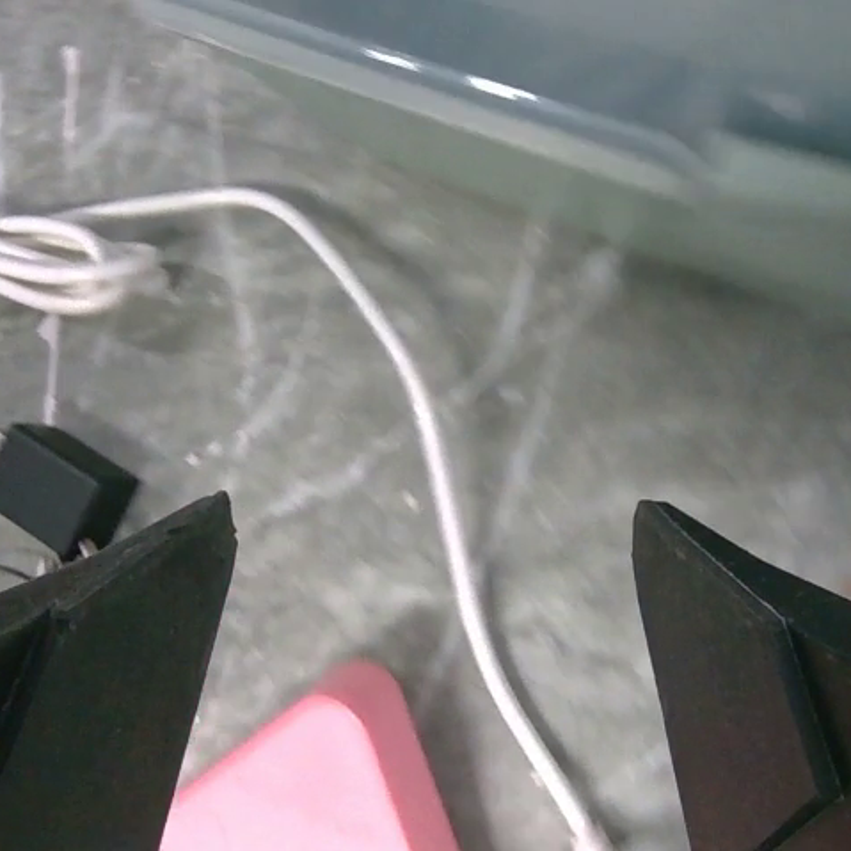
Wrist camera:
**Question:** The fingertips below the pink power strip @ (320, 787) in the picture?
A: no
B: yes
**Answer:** A

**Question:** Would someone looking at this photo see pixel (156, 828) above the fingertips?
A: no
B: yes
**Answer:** A

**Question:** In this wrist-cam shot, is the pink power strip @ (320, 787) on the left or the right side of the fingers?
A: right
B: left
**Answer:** B

